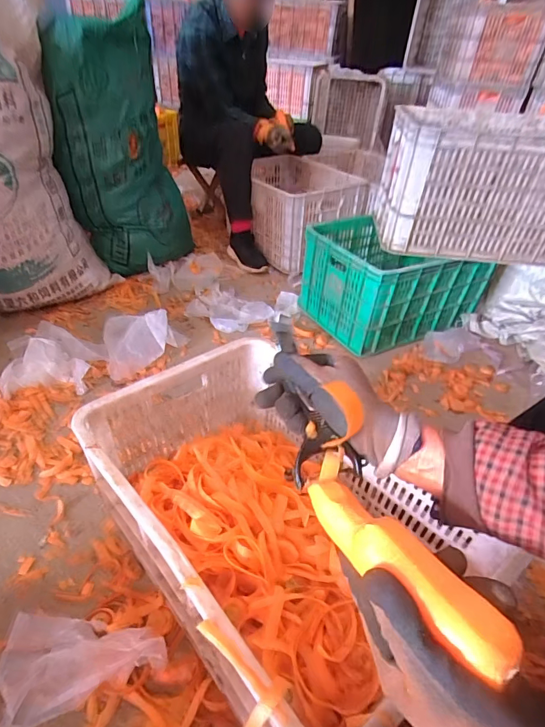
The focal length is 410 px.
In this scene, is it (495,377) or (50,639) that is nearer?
(50,639)

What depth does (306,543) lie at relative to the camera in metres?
0.544

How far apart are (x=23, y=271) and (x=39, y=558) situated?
0.822 m

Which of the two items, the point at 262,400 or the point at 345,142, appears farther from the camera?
the point at 345,142

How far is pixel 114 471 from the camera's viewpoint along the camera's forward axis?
50.2 cm

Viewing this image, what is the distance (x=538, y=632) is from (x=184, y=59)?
1986 millimetres

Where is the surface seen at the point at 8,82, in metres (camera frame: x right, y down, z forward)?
(-0.651, -0.678, 1.053)

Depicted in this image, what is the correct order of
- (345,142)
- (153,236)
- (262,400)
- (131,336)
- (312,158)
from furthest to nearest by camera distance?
(345,142) → (312,158) → (153,236) → (131,336) → (262,400)

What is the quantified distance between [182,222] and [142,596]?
4.347ft

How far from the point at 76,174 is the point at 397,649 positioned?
4.789ft

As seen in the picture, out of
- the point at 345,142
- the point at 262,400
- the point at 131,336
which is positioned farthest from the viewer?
the point at 345,142

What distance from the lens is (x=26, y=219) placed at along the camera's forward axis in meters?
1.133

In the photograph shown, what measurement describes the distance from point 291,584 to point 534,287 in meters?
1.261

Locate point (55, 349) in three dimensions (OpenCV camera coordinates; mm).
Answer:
(-552, -28, 1031)

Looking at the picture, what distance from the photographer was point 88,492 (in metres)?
0.769

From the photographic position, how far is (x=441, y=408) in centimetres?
105.4

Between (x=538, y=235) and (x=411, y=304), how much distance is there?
321 millimetres

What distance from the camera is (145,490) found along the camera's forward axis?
611 mm

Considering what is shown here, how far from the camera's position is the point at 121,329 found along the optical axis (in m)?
1.193

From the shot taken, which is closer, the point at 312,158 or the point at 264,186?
the point at 264,186

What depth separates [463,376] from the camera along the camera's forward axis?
44.48 inches

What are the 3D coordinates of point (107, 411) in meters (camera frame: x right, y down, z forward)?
(-0.251, 0.077, 0.610)

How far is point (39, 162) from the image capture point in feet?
3.765
